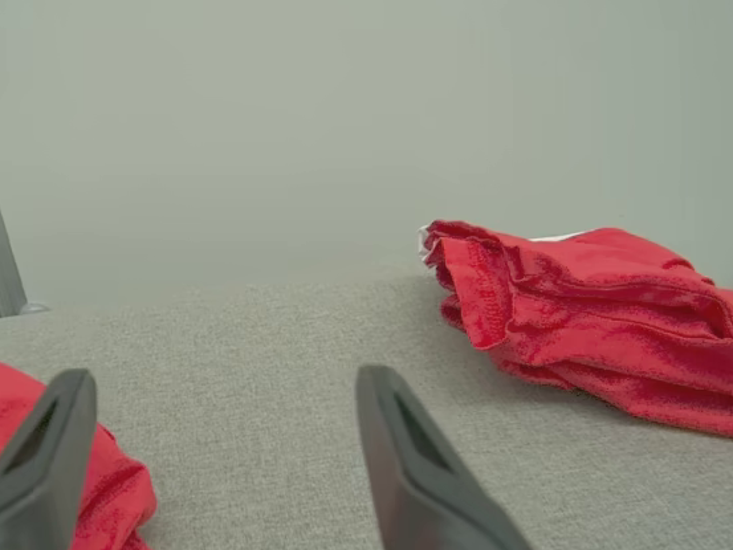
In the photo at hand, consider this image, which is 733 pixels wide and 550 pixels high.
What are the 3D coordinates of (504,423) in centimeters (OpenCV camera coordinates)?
(6.1, 6.9, 31.8)

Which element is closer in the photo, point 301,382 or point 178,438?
point 178,438

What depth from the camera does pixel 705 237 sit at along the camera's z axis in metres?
0.949

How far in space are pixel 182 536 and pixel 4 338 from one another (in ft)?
0.745

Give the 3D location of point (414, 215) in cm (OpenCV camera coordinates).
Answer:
(5.1, -6.8, 81.4)

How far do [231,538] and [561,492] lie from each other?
0.133 m

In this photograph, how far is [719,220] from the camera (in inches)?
37.08

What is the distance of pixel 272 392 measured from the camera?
331 millimetres

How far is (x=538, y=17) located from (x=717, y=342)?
54.1cm

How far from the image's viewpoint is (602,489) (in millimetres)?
283

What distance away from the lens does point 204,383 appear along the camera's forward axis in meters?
0.336

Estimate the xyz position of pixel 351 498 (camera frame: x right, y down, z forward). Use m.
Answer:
(-0.006, 0.091, 0.267)

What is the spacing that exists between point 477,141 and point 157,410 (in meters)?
0.577

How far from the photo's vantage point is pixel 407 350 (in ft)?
1.224

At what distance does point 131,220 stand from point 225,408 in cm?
45.8

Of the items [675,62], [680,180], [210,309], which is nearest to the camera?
[210,309]

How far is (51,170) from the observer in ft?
2.172

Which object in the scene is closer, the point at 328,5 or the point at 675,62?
the point at 328,5

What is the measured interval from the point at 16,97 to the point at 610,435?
60.9 cm

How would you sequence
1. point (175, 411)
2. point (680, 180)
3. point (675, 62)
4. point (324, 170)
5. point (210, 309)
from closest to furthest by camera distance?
point (175, 411) → point (210, 309) → point (324, 170) → point (675, 62) → point (680, 180)

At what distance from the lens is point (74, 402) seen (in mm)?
91

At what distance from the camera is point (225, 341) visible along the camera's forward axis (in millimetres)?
380

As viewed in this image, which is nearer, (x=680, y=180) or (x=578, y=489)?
(x=578, y=489)
